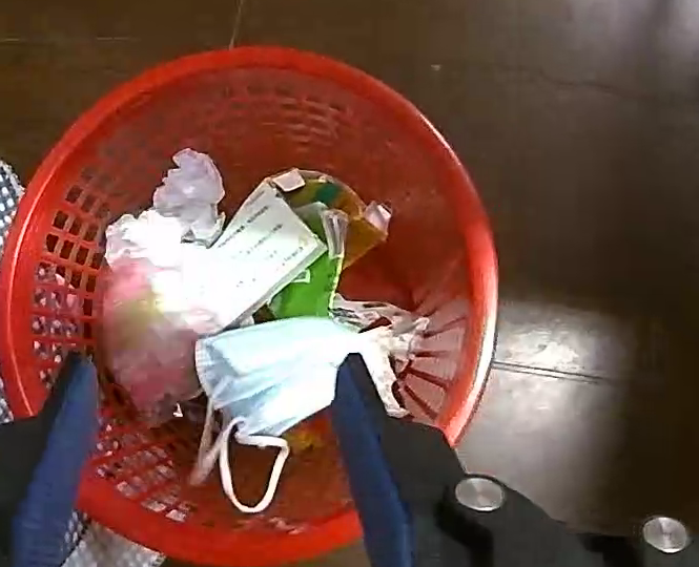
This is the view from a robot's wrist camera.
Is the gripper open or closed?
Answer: It is open.
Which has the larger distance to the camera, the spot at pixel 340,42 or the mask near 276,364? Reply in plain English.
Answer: The farther one is the spot at pixel 340,42.
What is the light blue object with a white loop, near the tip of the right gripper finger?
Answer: It is a disposable face mask.
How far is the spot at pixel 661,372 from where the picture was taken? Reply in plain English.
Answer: It's about 39.6 centimetres away.
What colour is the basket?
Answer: The basket is red.
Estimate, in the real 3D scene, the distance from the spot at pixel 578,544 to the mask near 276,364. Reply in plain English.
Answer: 19.1 centimetres
